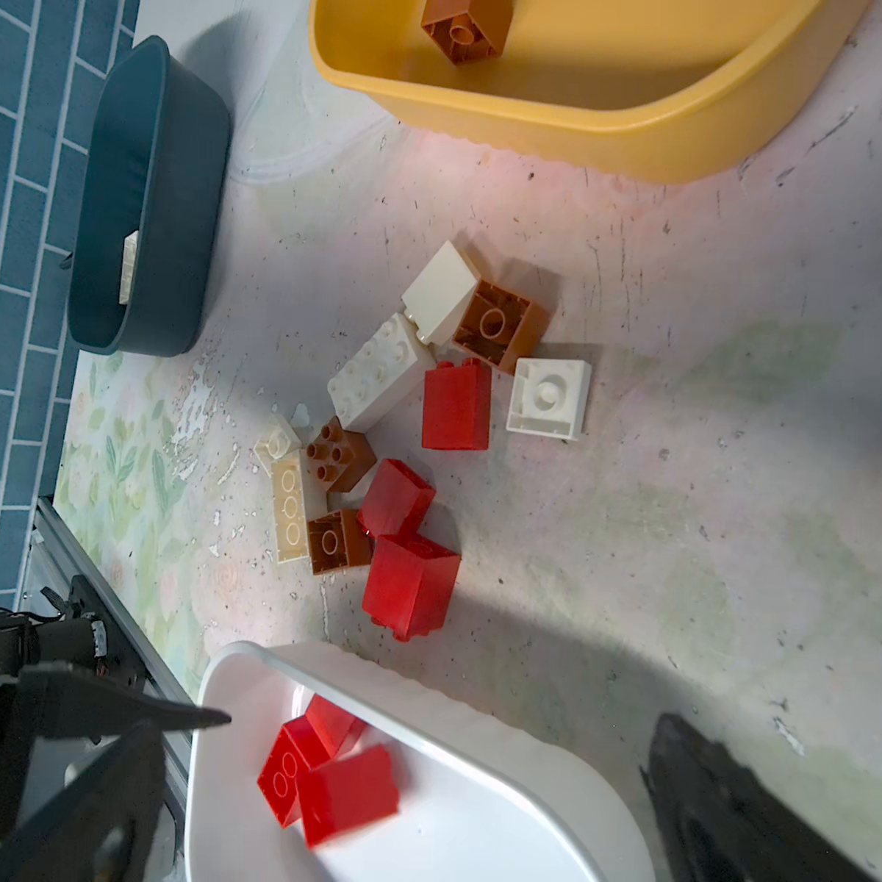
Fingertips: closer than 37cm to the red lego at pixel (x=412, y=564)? Yep
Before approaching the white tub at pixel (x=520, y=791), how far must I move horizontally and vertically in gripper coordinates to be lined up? 4.2cm right, 7.9cm down
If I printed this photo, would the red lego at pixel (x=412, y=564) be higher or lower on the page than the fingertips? Higher
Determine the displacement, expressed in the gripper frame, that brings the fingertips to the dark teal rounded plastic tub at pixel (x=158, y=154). 18.4cm left, 11.0cm up, 37.8cm forward
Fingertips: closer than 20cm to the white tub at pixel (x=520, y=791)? Yep
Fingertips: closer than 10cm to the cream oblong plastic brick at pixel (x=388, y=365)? Nope
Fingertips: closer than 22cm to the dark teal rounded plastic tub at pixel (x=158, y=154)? Nope
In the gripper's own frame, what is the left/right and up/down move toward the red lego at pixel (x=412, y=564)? 0.9cm right, 6.5cm down
